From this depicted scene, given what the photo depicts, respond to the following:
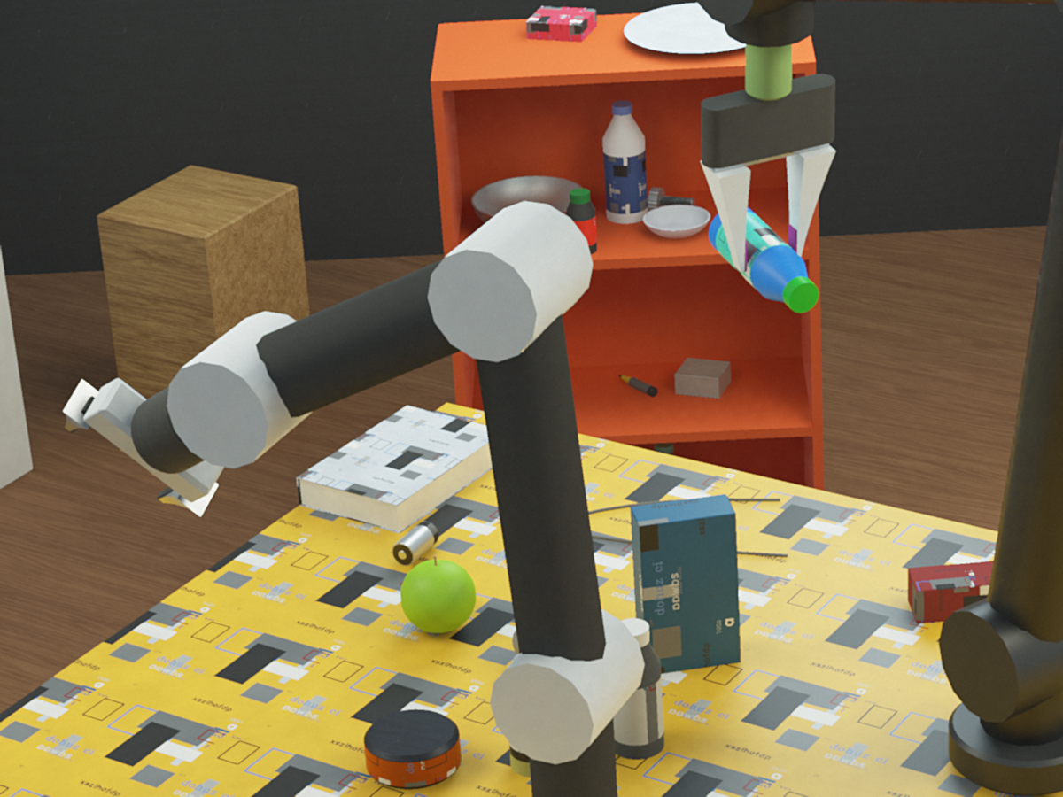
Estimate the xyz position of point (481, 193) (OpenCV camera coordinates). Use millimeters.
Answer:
(-76, -312, 4604)

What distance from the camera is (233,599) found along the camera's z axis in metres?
2.984

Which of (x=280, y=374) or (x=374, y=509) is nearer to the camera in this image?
(x=280, y=374)

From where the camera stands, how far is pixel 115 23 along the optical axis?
230.10 inches

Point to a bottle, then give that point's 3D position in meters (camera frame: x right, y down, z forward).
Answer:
[769, 264], at (0.213, -0.120, 2.717)

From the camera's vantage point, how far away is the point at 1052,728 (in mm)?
2595

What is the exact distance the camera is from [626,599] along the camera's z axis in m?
2.937

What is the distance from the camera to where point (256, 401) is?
2.317m

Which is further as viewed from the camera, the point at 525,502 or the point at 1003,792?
the point at 1003,792

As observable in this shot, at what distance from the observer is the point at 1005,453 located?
16.788 feet

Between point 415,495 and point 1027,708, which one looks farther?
point 415,495

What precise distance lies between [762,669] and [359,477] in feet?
1.767

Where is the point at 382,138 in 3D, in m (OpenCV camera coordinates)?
(-0.293, -0.510, 5.938)

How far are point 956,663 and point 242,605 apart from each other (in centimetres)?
75.0

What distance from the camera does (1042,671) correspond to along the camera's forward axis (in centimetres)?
254.5

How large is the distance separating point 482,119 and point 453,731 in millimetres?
2086

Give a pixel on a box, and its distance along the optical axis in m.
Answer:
(687, 581), 2.771 m

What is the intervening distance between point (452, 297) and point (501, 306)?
0.041 meters

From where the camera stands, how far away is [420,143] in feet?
19.490
